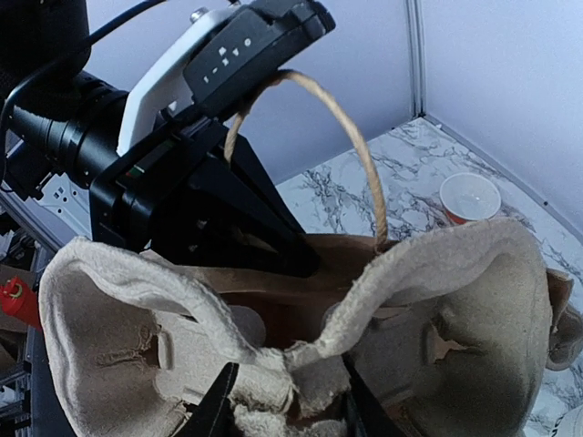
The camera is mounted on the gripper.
**Answer this for the image: the point at (x=329, y=211) closer to the camera than the brown pulp cup carrier near (x=455, y=319)?
(A) Yes (B) No**
B

**Judging by depth only, is the point at (x=323, y=290) nearer to the viewer than the point at (x=89, y=331)?
(A) Yes (B) No**
B

**What is the distance between the camera and the point at (x=153, y=420)?
(A) 3.1 inches (B) 4.4 inches (C) 6.3 inches**
B

**Depth estimate for the point at (x=50, y=92), please.
(A) 4.4 inches (B) 9.5 inches (C) 20.4 inches**
A

**Tell me the distance from the camera to the point at (x=305, y=99).
(A) 262.5 inches (B) 57.3 inches (C) 26.8 inches (D) 122.7 inches**
C

**Could you estimate how far the point at (x=516, y=397) is from the camera?
(A) 1.7 inches (B) 3.3 inches**
B

